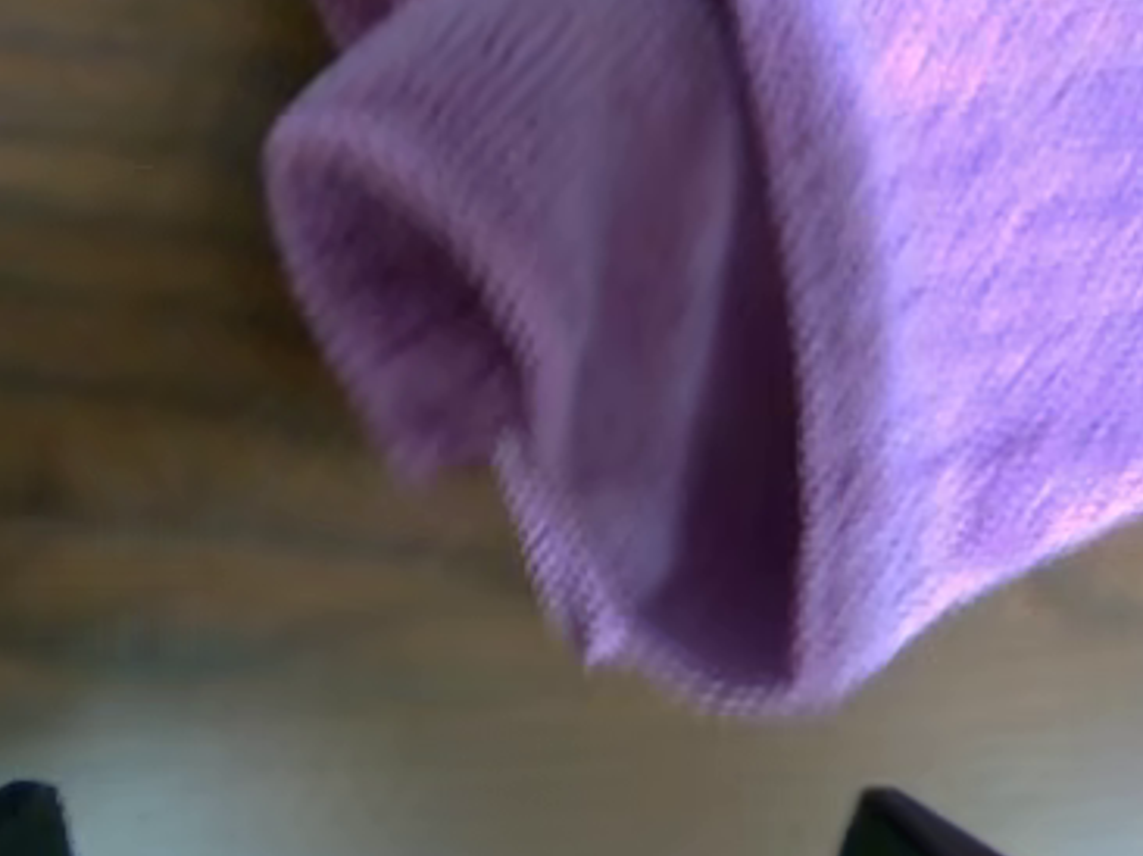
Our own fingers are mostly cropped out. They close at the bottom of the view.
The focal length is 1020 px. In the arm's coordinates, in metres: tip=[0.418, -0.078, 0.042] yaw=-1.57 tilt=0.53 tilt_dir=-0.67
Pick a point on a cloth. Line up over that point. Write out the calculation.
Cloth: at (857, 232)
Going straight down, the gripper lands at: (312, 700)
Gap right in the image ≈ 0.047 m
Gap up in the image ≈ 0.060 m
Image right, in the arm's axes = (cos(yaw), sin(yaw)) = (cos(-1.57), sin(-1.57)) = (0.001, -1.000)
Image up, in the arm's axes = (-sin(yaw), cos(yaw)) = (1.000, 0.001)
Move = gap right * image right + gap up * image up = 0.047 * (0.001, -1.000) + 0.060 * (1.000, 0.001) = (0.060, -0.047) m
Goal = tip + move = (0.418, -0.078) + (0.060, -0.047) = (0.478, -0.125) m
Length of the move = sqrt(0.060^2 + (-0.047)^2) = 0.076 m
Lined up before moving (within 0.02 m)? 0.076 >= 0.02, so no
